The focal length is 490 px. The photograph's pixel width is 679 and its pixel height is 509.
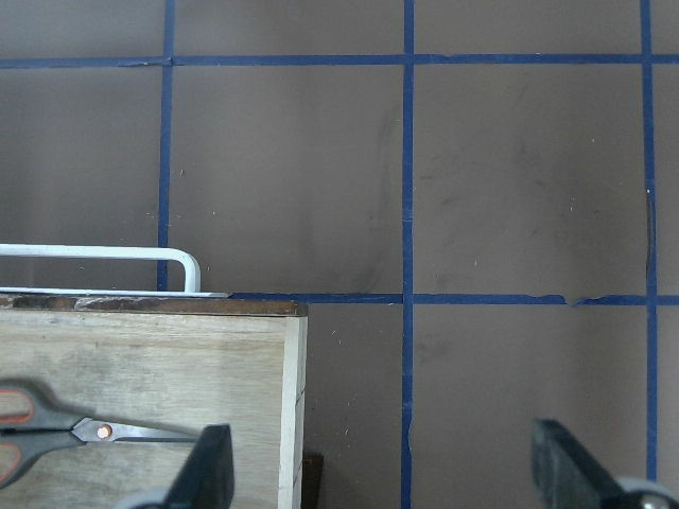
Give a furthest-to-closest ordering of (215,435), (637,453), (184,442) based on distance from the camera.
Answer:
(637,453) → (184,442) → (215,435)

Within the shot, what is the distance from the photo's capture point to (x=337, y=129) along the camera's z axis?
48.9 cm

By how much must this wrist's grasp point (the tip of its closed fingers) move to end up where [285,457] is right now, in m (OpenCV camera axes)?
(-0.047, 0.071, 0.154)

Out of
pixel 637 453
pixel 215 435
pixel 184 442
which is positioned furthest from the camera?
pixel 637 453

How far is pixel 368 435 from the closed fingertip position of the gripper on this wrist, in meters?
0.340

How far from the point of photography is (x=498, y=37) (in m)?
0.488

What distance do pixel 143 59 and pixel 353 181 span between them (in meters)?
0.244

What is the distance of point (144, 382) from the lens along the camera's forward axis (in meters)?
0.367

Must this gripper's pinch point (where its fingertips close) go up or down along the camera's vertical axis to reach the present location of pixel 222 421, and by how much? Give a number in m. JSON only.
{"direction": "down", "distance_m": 0.064}

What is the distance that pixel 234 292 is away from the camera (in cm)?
48.6

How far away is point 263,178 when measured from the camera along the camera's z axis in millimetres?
489

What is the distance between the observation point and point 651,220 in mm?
481

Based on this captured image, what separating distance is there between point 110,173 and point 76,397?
227mm

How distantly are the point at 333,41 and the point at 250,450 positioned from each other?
383 millimetres

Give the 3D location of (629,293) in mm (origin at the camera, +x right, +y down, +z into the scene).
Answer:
(282, 36, 480)

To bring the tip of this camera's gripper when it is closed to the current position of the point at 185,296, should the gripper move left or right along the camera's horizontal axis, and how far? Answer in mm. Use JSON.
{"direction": "left", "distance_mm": 113}

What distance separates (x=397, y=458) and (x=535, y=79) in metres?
0.397

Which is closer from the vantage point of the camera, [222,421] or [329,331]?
[222,421]

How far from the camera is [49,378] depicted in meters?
0.369

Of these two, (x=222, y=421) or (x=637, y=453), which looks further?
(x=637, y=453)

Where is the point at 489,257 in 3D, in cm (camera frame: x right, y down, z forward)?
(14.6, 0.1, 48.3)

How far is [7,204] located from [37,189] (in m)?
0.033

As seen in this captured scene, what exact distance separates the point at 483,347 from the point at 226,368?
0.826 feet

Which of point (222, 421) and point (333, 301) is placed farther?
point (333, 301)

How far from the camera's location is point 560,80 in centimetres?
48.6

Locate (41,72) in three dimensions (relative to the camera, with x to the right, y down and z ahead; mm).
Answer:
(-301, -185, 494)

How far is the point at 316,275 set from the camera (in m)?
0.485
